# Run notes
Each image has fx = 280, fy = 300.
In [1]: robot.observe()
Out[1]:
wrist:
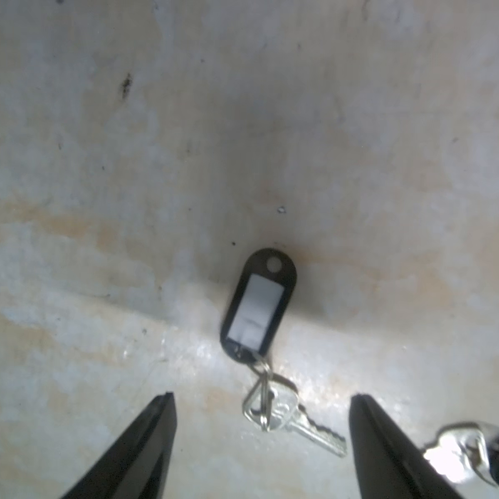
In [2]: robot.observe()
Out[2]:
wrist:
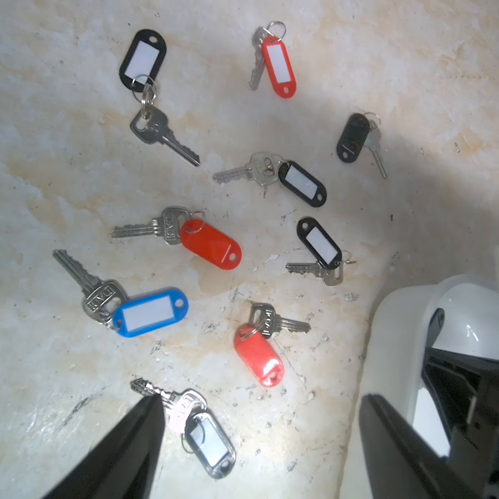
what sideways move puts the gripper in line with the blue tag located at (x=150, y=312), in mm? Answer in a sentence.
Compared with the fingertips, the blue tag located at (x=150, y=312) sits off to the side by 81 mm to the left.
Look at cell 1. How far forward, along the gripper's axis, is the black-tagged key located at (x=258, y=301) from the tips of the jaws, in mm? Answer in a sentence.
The gripper's remaining advance to be level with the black-tagged key located at (x=258, y=301) is 33 mm.
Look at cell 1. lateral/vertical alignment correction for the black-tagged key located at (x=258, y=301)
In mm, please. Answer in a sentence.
For a straight-on approach to the black-tagged key located at (x=258, y=301), shift the end effector 5 mm to the left and 17 mm up.
